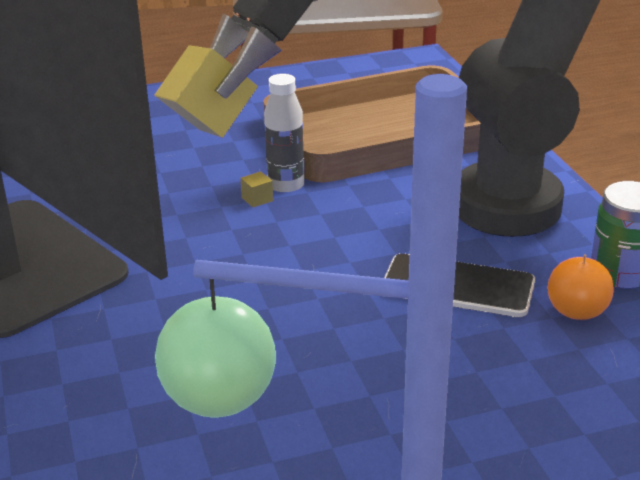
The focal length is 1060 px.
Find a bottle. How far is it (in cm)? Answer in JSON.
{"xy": [284, 135], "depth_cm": 122.9}
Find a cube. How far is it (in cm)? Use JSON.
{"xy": [200, 93], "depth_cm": 100.2}
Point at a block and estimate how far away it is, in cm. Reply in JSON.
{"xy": [256, 189], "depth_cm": 123.0}
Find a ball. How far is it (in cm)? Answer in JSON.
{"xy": [215, 357], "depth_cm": 55.7}
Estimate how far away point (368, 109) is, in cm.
145.1
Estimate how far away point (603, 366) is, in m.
0.988
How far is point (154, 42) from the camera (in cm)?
330.9
